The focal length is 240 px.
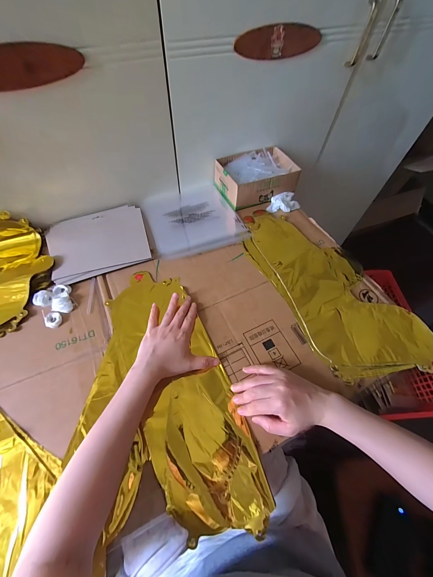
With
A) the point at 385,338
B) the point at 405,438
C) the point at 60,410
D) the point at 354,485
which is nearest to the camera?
the point at 405,438

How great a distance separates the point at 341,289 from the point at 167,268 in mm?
363

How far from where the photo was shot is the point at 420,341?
1.431ft

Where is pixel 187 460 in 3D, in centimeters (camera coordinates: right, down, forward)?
(-4.0, 23.9, 33.0)

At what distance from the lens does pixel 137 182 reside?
2.030ft

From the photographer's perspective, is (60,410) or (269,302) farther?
(269,302)

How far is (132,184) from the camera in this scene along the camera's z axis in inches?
24.39

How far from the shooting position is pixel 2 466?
1.043ft

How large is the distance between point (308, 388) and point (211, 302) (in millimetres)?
219

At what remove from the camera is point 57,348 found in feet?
1.338

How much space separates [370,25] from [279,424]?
80.8cm

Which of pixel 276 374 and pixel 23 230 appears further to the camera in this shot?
pixel 23 230

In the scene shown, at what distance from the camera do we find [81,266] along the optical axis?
19.16 inches

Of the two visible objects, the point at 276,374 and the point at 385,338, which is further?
the point at 385,338

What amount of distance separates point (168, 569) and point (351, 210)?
1545 millimetres

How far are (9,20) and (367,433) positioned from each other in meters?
0.909

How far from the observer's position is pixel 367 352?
420 mm

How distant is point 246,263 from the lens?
1.693 feet

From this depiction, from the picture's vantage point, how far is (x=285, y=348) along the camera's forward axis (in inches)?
16.63

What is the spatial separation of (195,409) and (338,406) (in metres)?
0.207

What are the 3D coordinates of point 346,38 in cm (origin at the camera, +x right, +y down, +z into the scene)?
(29.0, -55.5, 53.0)

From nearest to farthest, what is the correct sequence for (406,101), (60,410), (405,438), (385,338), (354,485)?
(405,438)
(60,410)
(385,338)
(354,485)
(406,101)

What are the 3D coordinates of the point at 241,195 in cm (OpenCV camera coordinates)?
(6.0, -22.3, 57.1)
